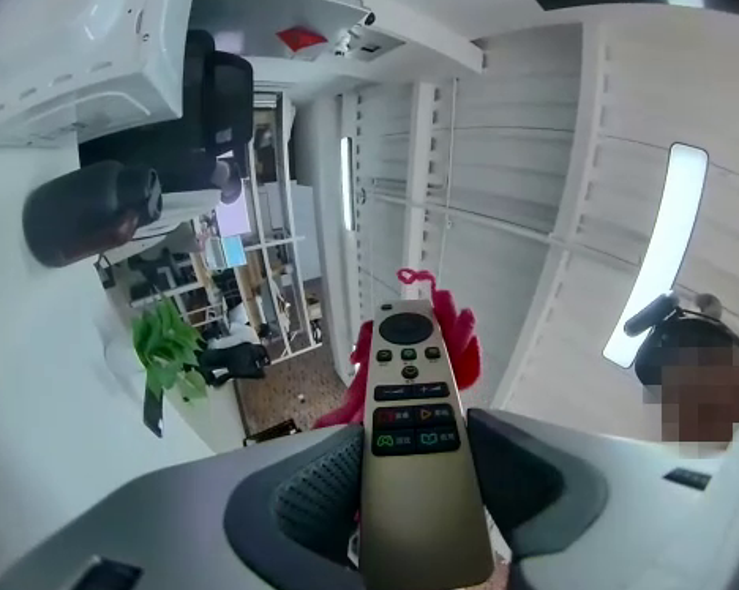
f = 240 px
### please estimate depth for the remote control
~0.3ft.

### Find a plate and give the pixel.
I can't see the plate here.

